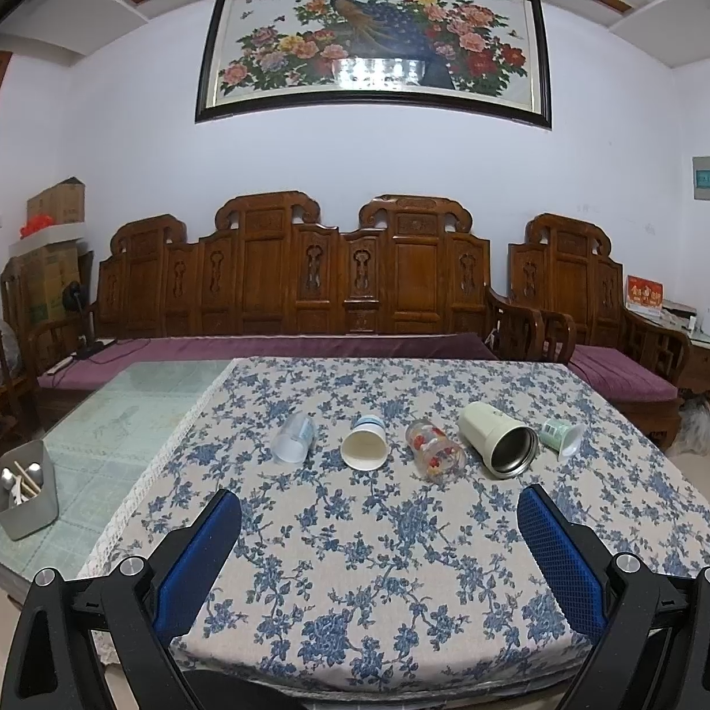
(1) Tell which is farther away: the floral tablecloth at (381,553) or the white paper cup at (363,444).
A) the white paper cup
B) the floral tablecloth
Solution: A
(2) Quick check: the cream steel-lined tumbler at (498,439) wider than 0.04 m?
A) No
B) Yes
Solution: B
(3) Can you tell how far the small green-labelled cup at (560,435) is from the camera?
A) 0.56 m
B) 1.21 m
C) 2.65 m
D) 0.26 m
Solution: A
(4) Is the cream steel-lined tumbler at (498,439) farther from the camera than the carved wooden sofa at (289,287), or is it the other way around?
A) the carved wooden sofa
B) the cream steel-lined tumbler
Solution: A
